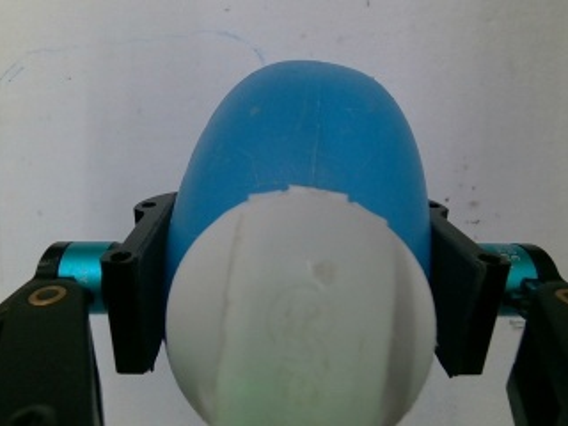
From where this photo was taken, how far away is the white cap at [302, 311], in centimeters? Format: JSON -> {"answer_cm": 5.8}
quick q: pixel [362, 267] under 3 centimetres from the cam? Format: JSON -> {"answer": false}
Need the closer of pixel [107, 382] and pixel [318, 228] to the camera. Format: JSON -> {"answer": "pixel [318, 228]"}
